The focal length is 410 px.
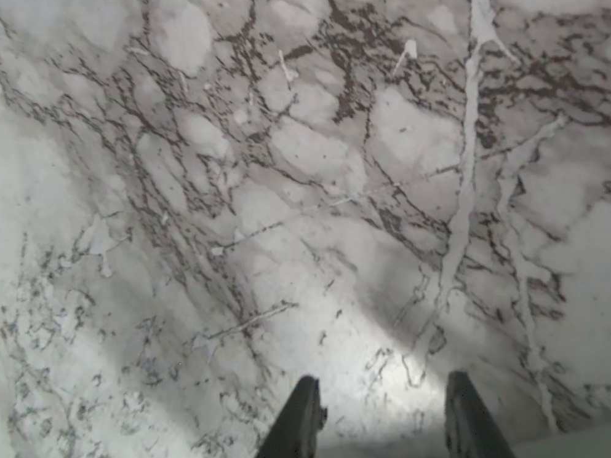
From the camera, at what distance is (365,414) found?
127 millimetres

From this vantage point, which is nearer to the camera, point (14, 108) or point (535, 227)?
point (535, 227)

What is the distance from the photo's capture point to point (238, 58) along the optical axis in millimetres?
131

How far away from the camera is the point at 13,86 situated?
0.192 m

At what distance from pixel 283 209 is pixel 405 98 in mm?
50

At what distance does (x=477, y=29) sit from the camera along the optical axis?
0.093 metres

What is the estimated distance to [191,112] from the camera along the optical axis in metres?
0.144

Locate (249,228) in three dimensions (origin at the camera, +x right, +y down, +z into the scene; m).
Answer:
(-0.017, -0.001, 0.139)

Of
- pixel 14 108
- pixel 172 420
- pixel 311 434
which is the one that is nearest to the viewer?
pixel 311 434

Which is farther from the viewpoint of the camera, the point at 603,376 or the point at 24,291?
the point at 24,291

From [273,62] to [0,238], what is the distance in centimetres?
15.2

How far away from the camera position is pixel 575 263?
0.299 ft

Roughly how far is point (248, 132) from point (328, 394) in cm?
7.9

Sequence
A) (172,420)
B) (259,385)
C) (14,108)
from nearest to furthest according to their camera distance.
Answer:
(259,385)
(172,420)
(14,108)

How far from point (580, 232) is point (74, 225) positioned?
179 millimetres

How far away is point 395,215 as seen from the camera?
0.113m

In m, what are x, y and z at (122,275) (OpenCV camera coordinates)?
(-0.065, 0.014, 0.172)

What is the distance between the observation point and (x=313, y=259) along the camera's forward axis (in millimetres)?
128

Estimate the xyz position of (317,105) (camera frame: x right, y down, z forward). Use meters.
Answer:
(0.004, -0.034, 0.120)

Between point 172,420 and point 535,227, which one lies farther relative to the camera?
point 172,420

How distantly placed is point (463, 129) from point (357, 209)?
0.121 ft

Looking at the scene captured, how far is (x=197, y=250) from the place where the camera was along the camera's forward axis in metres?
0.151
